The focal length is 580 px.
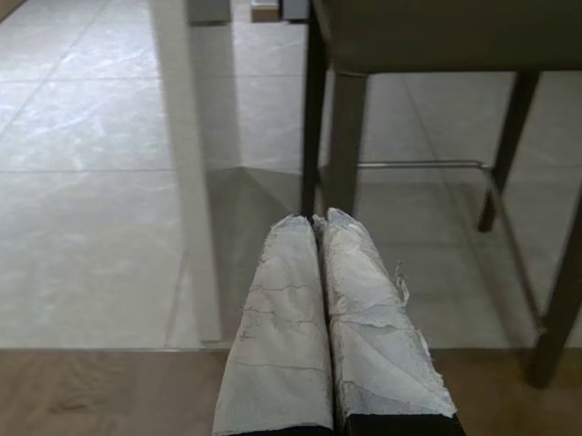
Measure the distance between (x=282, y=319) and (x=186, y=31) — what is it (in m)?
0.653

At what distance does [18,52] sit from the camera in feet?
7.366

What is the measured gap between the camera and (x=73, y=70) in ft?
6.856

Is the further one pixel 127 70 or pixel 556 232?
pixel 127 70

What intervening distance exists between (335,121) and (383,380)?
1.978ft

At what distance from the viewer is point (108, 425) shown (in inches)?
34.51

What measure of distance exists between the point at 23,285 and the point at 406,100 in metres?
1.262

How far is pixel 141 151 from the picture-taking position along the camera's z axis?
1.590 metres

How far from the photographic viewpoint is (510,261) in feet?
3.980

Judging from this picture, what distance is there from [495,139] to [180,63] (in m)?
1.156

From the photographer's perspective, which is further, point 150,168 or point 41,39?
point 41,39

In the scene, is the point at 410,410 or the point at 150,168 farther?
the point at 150,168

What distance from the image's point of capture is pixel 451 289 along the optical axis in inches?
44.99

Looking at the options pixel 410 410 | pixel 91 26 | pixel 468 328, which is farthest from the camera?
pixel 91 26

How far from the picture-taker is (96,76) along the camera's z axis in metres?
2.041

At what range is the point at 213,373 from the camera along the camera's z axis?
955 mm

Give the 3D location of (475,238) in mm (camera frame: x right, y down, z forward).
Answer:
(408, 46, 1275)

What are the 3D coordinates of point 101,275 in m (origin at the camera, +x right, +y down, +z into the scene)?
(-0.389, 0.119, 1.163)

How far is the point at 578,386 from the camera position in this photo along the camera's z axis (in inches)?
37.42

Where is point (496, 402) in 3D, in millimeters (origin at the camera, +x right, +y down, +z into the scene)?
(338, 303, 924)

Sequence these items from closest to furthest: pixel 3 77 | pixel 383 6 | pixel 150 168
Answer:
pixel 383 6
pixel 150 168
pixel 3 77

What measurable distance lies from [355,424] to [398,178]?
4.699 feet

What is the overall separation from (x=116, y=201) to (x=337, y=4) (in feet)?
3.082
